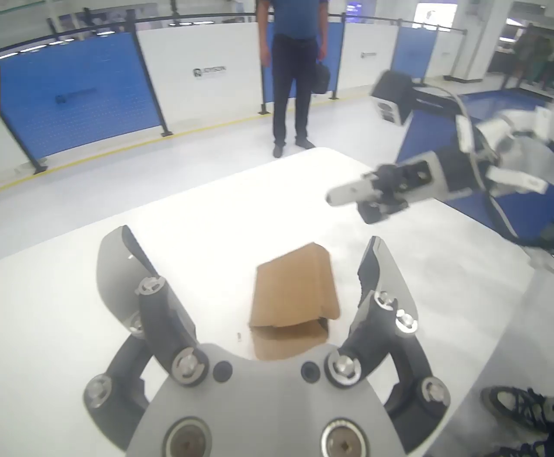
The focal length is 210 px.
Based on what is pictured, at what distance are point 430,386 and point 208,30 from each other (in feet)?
10.767

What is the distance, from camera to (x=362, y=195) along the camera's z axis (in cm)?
21.6

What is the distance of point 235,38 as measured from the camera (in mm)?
2397

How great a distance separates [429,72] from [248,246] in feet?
19.885

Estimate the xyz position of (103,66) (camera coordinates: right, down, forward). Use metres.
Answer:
(-1.760, -1.726, 2.032)

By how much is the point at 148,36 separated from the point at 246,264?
3000 millimetres

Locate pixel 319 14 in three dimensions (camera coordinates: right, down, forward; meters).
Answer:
(0.382, -1.626, 1.466)

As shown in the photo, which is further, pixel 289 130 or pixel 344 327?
pixel 289 130

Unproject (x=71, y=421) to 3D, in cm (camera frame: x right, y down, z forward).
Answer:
(-22.4, 21.9, 20.4)

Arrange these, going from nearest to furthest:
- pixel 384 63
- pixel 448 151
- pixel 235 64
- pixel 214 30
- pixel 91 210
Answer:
pixel 448 151
pixel 91 210
pixel 214 30
pixel 235 64
pixel 384 63

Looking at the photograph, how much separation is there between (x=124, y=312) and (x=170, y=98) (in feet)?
10.494

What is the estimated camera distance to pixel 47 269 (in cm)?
36.1

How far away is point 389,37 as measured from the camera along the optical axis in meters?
3.278

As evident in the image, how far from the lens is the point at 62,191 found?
1.966m

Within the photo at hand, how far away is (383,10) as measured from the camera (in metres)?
3.136

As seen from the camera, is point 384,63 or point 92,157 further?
point 384,63

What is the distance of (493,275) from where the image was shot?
0.318 meters

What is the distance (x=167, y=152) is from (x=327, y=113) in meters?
2.370

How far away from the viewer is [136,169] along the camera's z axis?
2185mm

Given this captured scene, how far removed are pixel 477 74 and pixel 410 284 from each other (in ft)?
22.275

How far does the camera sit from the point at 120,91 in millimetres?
2243

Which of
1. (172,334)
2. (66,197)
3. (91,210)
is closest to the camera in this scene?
(172,334)
